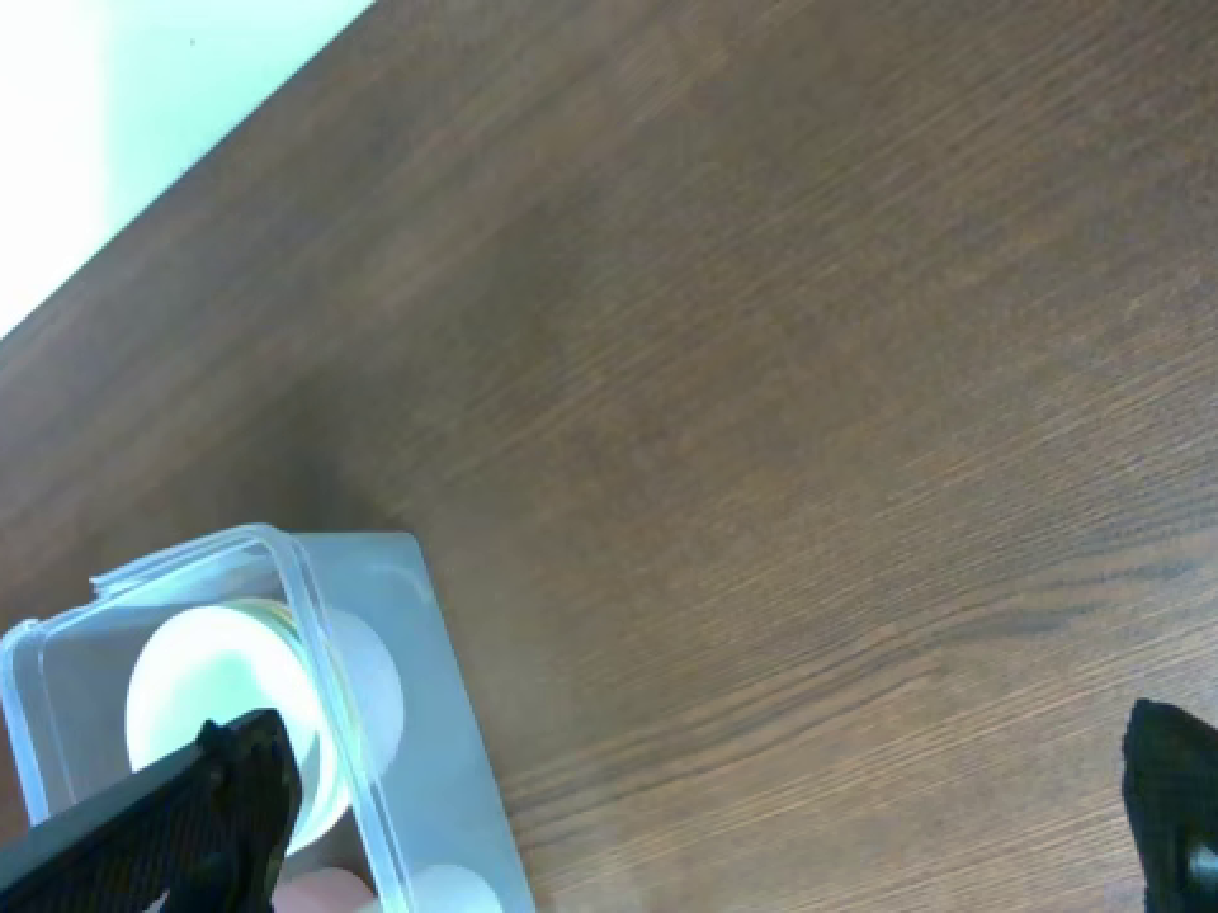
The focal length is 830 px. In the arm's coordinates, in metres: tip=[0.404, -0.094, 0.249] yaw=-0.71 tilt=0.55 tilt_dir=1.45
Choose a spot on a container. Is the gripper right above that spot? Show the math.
Container: at (351, 584)
Going straight down, the gripper lands at: (897, 551)
Offset right in the image: about -0.225 m
Offset up in the image: about -0.016 m
Image right, in the arm's axes = (cos(yaw), sin(yaw)) = (cos(-0.71), sin(-0.71)) = (0.758, -0.652)
Image up, in the arm's axes = (-sin(yaw), cos(yaw)) = (0.652, 0.758)
Move = offset right * image right + offset up * image up = -0.225 * (0.758, -0.652) + (-0.016) * (0.652, 0.758) = (-0.181, 0.135) m
New position = tip + move = (0.404, -0.094) + (-0.181, 0.135) = (0.223, 0.041) m
Distance to move = sqrt((-0.181)^2 + 0.135^2) = 0.226 m
Lined up (within 0.02 m)? 0.226 >= 0.02, so no
